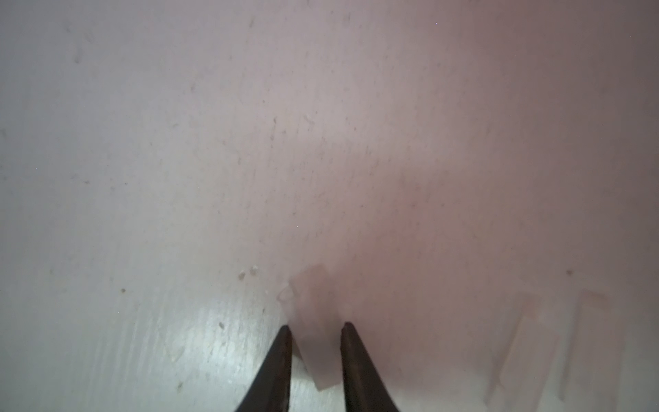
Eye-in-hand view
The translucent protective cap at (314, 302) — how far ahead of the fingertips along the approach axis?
9 mm
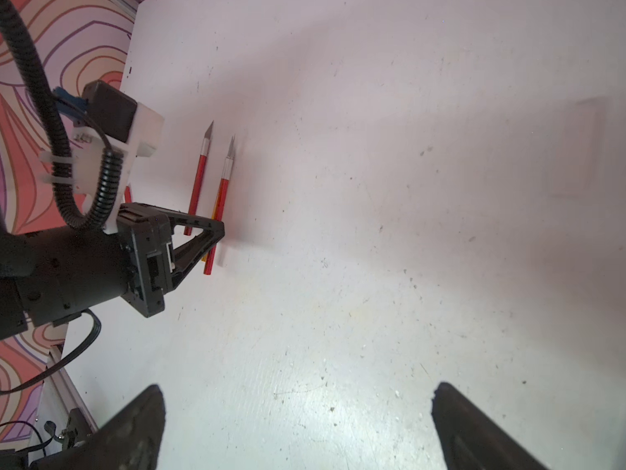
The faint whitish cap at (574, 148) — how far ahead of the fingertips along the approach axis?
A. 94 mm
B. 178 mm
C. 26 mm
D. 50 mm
A. 94 mm
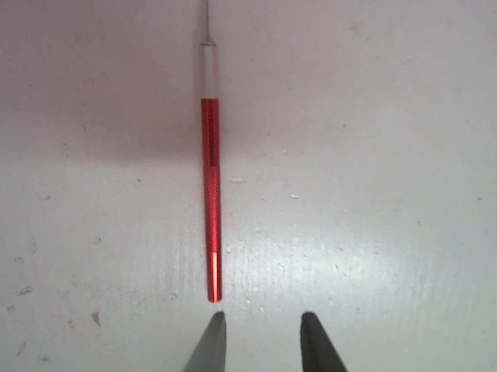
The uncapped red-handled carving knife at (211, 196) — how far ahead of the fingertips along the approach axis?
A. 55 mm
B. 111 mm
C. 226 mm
A. 55 mm
